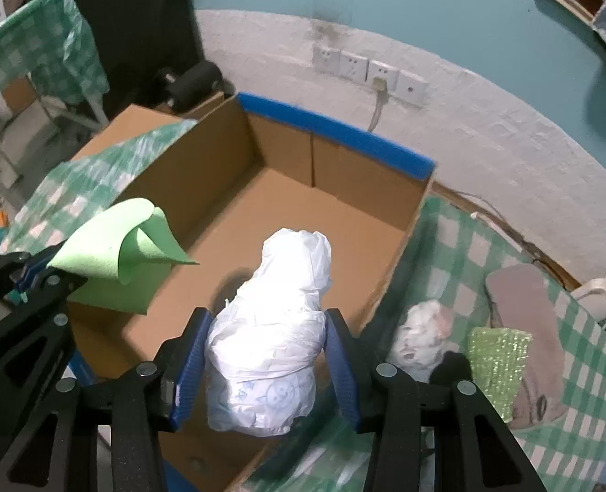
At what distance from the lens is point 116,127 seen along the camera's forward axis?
0.41 metres

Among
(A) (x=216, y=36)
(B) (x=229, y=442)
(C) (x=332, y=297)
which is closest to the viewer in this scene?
(B) (x=229, y=442)

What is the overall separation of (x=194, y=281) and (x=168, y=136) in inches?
10.04

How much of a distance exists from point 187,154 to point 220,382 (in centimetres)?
24.3

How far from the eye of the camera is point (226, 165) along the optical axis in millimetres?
326

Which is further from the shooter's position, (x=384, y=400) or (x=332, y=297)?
(x=332, y=297)

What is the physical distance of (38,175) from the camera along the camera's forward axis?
0.88 m

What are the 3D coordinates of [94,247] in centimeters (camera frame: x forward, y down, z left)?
(10.8, 0.1, 9.8)

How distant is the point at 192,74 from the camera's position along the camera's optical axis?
2.639 ft

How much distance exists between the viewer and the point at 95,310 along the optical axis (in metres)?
0.24

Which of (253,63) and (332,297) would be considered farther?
(253,63)

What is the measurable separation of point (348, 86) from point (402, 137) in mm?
217

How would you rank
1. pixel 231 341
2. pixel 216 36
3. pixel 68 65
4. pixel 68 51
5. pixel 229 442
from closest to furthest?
pixel 231 341, pixel 229 442, pixel 68 51, pixel 68 65, pixel 216 36

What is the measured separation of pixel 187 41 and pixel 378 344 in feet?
3.65

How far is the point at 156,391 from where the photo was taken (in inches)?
2.60

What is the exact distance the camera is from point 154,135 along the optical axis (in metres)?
0.39

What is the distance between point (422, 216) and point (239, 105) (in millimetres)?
251

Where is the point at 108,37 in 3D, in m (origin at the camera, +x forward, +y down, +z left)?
(0.517, -0.635, 0.552)

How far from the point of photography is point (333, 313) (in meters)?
0.11

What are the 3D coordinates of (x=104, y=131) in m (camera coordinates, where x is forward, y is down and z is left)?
(0.412, -0.225, 0.374)

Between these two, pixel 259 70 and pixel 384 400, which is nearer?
pixel 384 400

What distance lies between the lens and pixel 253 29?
70.2cm

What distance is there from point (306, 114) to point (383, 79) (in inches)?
21.87
